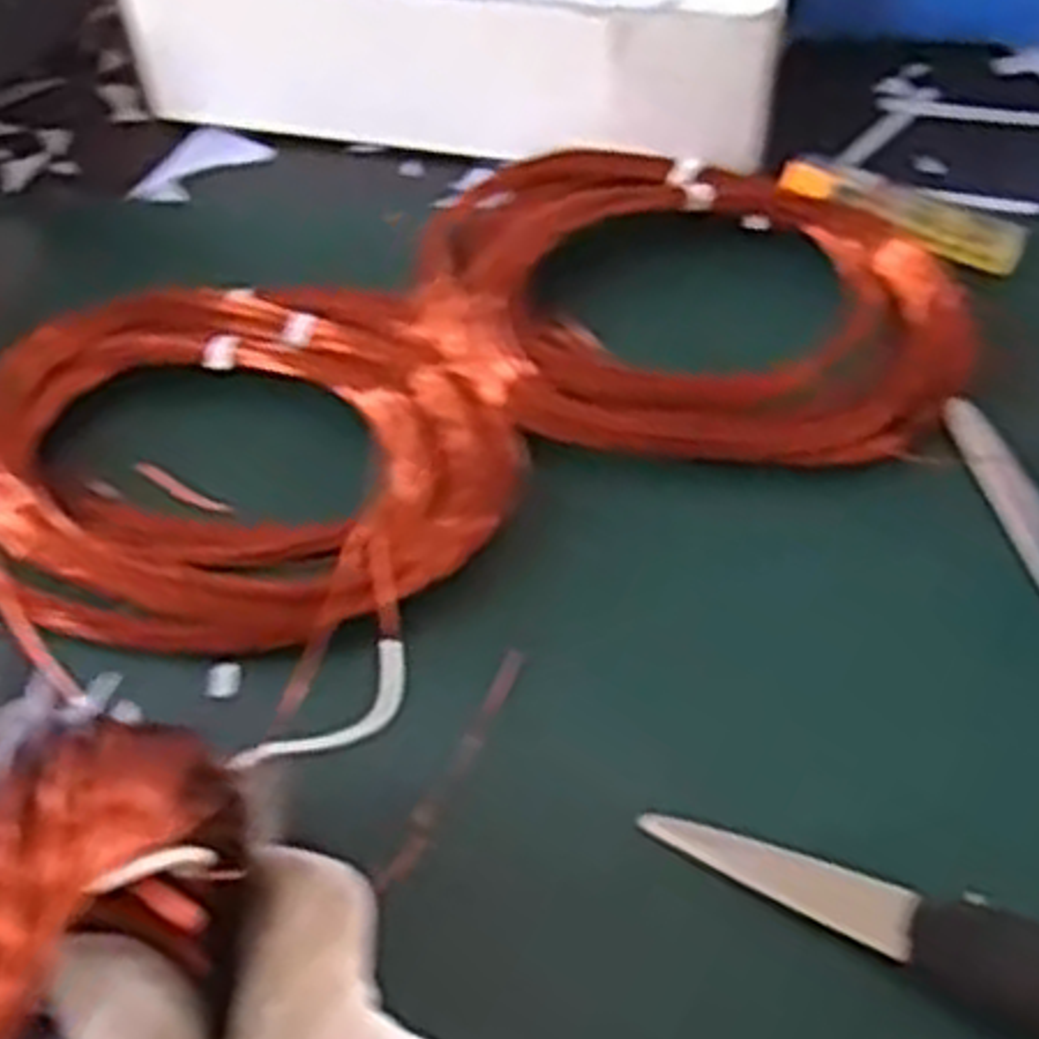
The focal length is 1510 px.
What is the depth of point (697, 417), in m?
0.494
